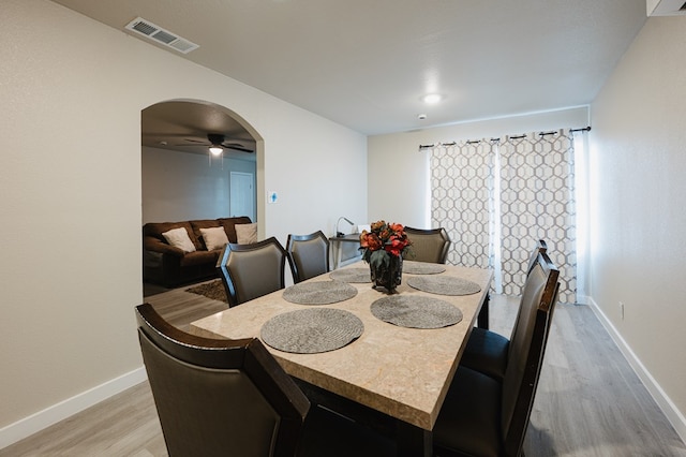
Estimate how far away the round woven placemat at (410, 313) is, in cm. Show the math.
Opposite edges: (370, 307), (462, 316)
True span ≈ 39.4 cm
Span in the image = √((462 - 370)² + (316 - 307)²) = 92 px
Focal length ≈ 300 px
Depth = focal length · true span / span in the image = 300 · 39.4 / 92 = 128.5 cm
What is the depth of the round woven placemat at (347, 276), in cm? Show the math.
Opposite edges: (329, 275), (370, 275)
True span ≈ 27.2 cm
Span in the image = 370 - 329 = 41 px
Depth = focal length · true span / span in the image = 300 · 27.2 / 41 = 199.0 cm
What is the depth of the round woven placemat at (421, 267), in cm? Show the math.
Opposite edges: (402, 266), (445, 270)
True span ≈ 30.7 cm
Span in the image = √((445 - 402)² + (270 - 266)²) = 43 px
Depth = focal length · true span / span in the image = 300 · 30.7 / 43 = 214.2 cm
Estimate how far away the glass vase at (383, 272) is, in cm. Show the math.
Opposite edges: (385, 252), (385, 291)
True span ≈ 20.5 cm
Span in the image = 291 - 252 = 39 px
Depth = focal length · true span / span in the image = 300 · 20.5 / 39 = 157.7 cm
